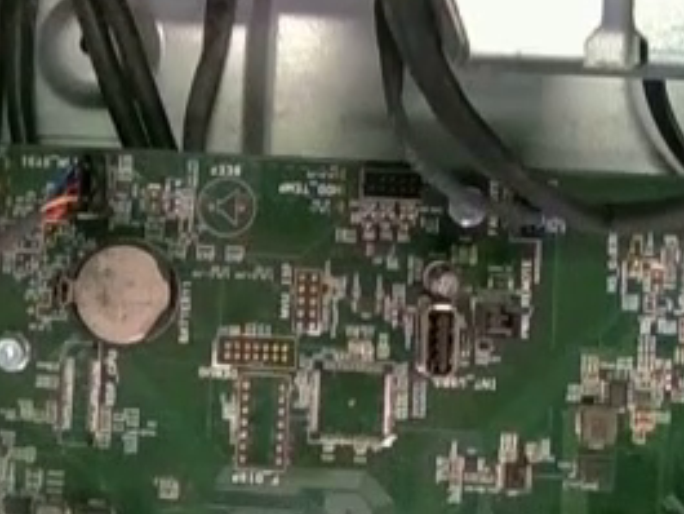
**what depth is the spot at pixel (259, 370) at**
approx. 8.5 in

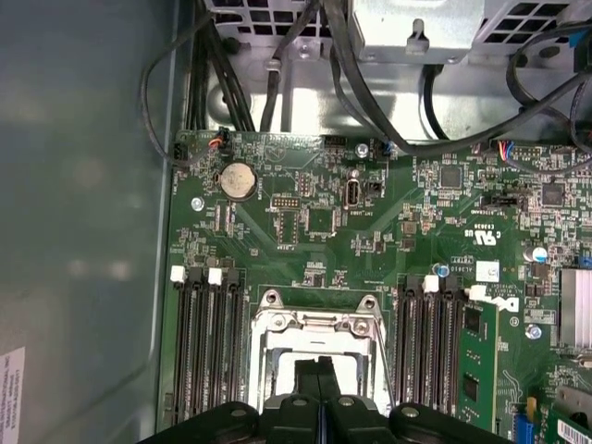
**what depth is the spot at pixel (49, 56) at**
approx. 4.6 in

